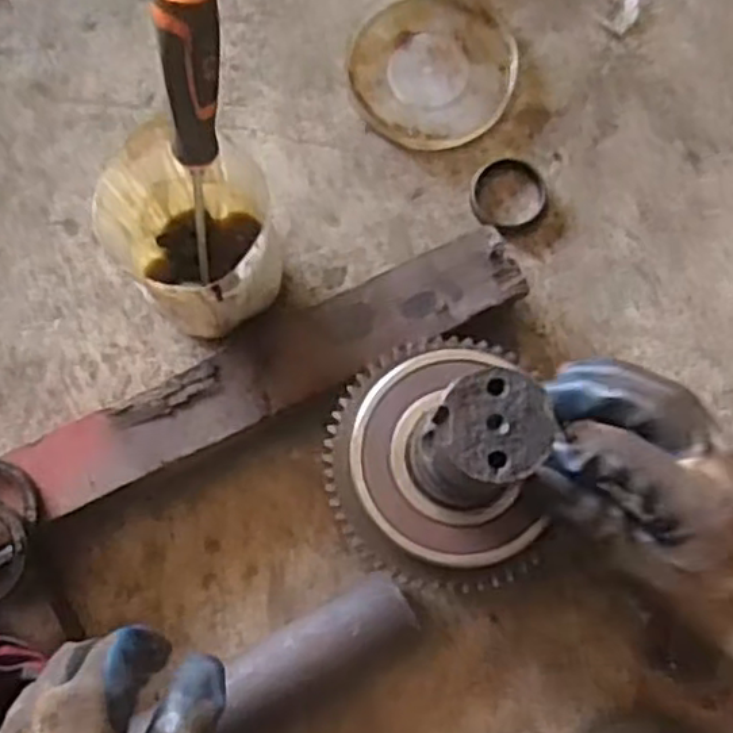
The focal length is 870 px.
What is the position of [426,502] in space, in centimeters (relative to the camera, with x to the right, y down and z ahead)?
(2.9, 6.7, 42.6)

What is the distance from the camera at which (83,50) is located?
24.75 inches

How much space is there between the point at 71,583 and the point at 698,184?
1.631ft

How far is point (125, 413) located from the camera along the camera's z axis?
521mm

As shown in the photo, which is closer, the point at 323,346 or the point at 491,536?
the point at 491,536

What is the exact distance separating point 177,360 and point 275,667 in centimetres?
21.3

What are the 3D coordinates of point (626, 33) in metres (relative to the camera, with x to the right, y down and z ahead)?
(0.181, -0.232, 0.642)

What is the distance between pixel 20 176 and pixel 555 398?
1.340 ft

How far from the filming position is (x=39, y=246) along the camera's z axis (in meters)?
0.60

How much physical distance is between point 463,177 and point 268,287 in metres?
0.16

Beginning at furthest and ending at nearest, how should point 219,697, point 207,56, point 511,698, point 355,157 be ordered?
point 355,157 > point 511,698 > point 207,56 > point 219,697

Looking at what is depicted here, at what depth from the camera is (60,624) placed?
1.670 feet

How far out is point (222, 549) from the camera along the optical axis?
55.6 centimetres

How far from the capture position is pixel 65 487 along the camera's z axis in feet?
1.67

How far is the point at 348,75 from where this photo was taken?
0.63 m

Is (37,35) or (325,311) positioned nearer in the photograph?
(325,311)

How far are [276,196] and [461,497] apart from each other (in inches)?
10.84

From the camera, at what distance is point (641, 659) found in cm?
54.5

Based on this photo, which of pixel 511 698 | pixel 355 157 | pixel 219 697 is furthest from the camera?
pixel 355 157

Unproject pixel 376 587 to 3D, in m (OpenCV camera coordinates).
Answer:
(0.006, 0.134, 0.520)

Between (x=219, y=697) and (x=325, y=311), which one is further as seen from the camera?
(x=325, y=311)

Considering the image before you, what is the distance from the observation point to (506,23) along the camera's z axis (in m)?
0.63

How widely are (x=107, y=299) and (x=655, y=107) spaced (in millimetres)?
401
